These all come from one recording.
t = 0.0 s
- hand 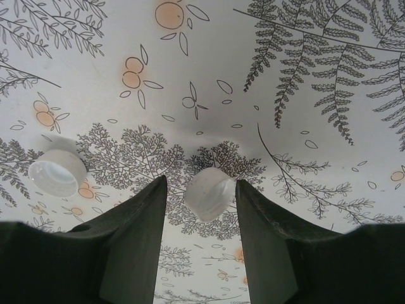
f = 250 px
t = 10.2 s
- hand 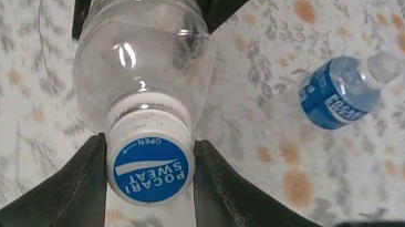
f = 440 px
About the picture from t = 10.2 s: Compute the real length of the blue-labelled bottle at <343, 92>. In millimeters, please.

93

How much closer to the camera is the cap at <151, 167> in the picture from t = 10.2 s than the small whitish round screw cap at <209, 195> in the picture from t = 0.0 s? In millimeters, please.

27

